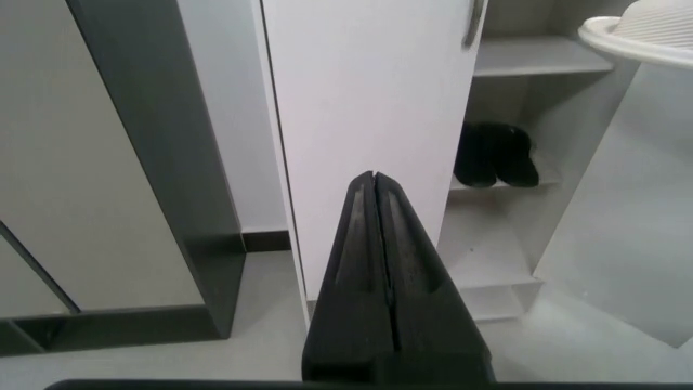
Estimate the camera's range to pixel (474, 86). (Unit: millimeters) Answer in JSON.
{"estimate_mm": 705}
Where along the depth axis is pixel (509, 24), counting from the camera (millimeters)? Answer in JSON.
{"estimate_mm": 619}
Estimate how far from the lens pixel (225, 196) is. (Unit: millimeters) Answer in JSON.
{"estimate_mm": 774}
